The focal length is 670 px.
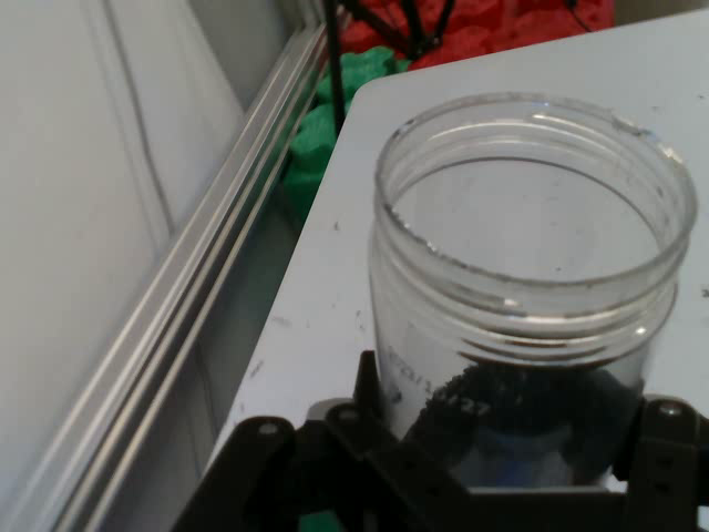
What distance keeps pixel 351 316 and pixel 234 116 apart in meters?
0.499

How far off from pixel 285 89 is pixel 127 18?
0.260 metres

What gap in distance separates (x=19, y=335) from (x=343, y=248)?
30.7cm

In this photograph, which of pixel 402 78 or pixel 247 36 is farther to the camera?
pixel 247 36

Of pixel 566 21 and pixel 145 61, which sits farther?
pixel 566 21

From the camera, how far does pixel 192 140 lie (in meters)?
0.875

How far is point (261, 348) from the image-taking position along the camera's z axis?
58.8 centimetres

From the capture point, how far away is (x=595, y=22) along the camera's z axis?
91.2 cm

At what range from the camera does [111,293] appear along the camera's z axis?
723 millimetres

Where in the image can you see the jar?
(532, 287)

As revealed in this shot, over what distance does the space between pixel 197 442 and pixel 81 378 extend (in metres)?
0.213

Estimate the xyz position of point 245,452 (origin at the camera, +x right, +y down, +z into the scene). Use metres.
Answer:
(-0.021, 0.035, 0.127)

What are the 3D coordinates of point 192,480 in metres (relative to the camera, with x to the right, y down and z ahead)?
(-0.198, 0.262, 0.821)

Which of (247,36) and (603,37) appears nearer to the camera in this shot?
(603,37)

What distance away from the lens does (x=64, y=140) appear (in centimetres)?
68.4

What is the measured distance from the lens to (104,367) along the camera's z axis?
0.653 metres

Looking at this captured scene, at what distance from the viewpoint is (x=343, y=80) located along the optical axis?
102.4 cm

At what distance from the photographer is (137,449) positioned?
2.079 feet
